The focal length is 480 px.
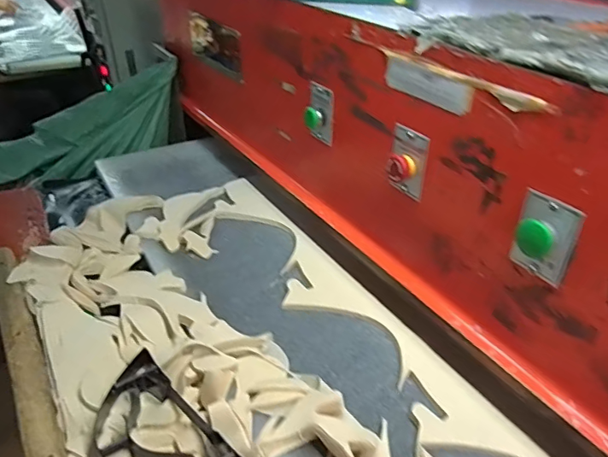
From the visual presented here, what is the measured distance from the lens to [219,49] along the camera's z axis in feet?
3.553

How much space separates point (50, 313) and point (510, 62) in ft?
2.406

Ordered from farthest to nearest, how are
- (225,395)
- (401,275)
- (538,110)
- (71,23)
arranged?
(71,23) > (401,275) > (225,395) > (538,110)

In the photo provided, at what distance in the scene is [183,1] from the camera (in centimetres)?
121.1

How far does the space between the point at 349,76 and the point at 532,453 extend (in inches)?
21.55

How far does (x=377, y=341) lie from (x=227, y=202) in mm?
479

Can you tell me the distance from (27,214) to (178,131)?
1.505 ft

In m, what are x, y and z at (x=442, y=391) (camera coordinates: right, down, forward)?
(0.187, 0.220, 0.627)

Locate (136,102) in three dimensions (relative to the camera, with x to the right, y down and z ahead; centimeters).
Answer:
(-43.0, -32.3, 127.1)

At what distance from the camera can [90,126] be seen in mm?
1303

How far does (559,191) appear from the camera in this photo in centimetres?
45.5

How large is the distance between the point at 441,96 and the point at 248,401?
44.8 centimetres

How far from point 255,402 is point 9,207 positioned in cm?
79.6

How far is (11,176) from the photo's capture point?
1281 millimetres

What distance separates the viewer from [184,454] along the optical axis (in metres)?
0.568

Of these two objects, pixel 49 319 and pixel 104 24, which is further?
pixel 104 24

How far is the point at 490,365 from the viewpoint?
57.9cm

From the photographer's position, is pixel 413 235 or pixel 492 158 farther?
pixel 413 235

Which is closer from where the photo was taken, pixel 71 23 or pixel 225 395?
pixel 225 395

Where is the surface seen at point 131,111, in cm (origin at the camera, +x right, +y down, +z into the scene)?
(-44.1, -30.1, 127.2)

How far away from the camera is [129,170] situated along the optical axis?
1.195 metres

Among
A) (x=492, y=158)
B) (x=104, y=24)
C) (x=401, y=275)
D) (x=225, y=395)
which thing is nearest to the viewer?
(x=492, y=158)

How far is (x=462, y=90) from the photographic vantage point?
0.521 m
